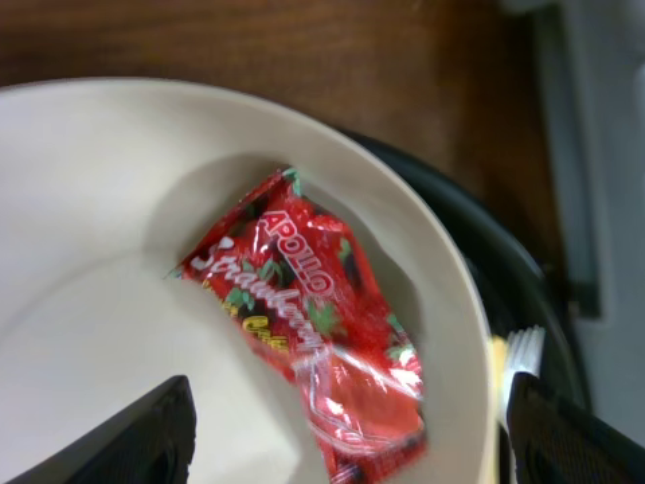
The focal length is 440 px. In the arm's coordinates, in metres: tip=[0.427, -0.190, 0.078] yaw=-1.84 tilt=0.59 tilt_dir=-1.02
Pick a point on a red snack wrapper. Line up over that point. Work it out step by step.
Red snack wrapper: pixel (277, 260)
Where the gripper would land: (287, 342)
Offset right in the image ≈ -0.002 m
Offset up in the image ≈ 0.026 m
Image right, in the arm's axes = (cos(yaw), sin(yaw)) = (cos(-1.84), sin(-1.84)) = (-0.266, -0.964)
Image up, in the arm's axes = (-sin(yaw), cos(yaw)) = (0.964, -0.266)
Move = offset right × image right + offset up × image up = -0.002 × (-0.266, -0.964) + 0.026 × (0.964, -0.266) = (0.026, -0.005) m
New position = tip + move = (0.427, -0.190) + (0.026, -0.005) = (0.453, -0.195) m
Distance to move = √(0.026² + (-0.005)²) = 0.026 m
Lined up before moving (within 0.02 m)? 0.026 ≥ 0.02, so no
